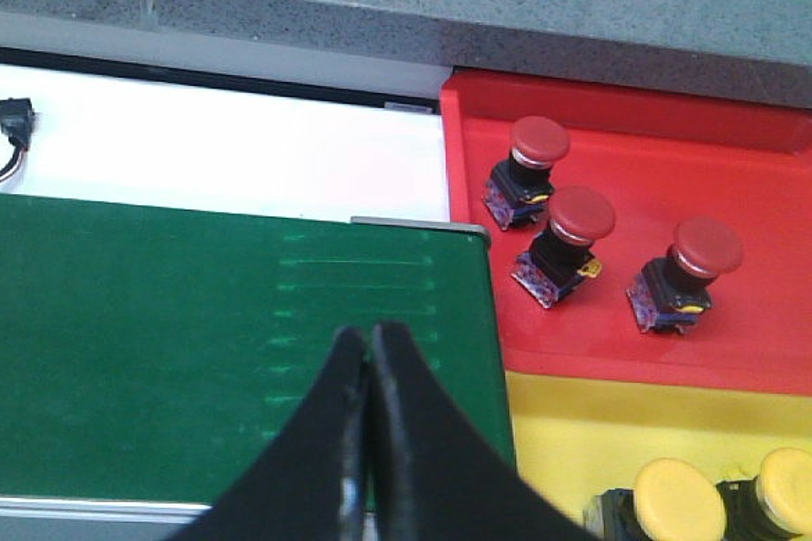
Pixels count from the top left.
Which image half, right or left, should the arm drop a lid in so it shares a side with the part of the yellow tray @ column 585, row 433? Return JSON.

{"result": "right"}

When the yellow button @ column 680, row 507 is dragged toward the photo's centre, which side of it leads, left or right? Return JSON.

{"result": "left"}

